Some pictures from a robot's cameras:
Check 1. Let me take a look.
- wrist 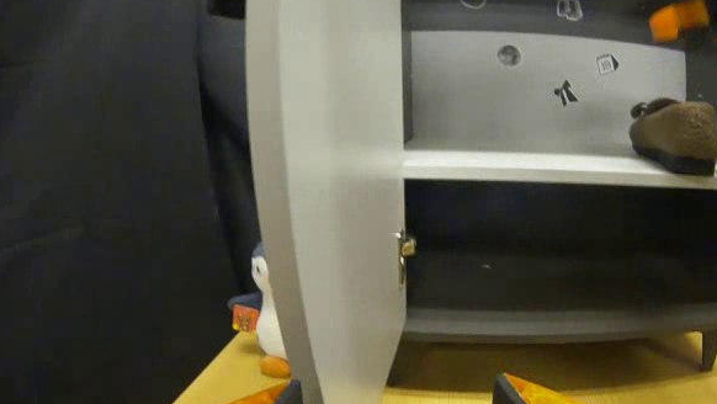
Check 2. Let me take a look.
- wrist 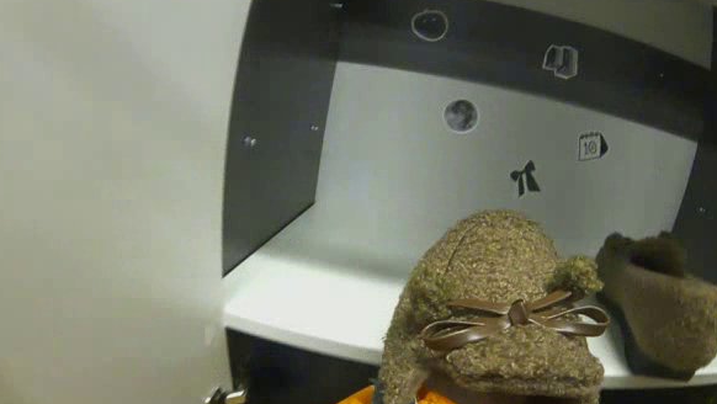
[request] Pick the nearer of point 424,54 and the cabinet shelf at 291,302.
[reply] cabinet shelf at 291,302
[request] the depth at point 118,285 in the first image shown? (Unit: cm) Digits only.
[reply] 66.4
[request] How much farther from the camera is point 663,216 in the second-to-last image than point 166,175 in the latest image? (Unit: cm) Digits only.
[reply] 31.2
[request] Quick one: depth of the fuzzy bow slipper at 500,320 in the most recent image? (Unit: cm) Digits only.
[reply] 12.7
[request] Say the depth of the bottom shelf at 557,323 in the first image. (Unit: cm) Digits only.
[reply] 35.6
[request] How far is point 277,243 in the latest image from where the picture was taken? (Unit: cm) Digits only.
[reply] 38.3
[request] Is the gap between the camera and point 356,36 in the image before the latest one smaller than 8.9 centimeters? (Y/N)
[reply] N.
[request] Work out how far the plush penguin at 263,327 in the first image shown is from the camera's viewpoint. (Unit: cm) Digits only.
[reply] 49.2
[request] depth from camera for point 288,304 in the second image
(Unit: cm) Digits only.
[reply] 27.5
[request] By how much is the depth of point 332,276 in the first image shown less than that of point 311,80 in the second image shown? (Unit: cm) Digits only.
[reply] 21.1
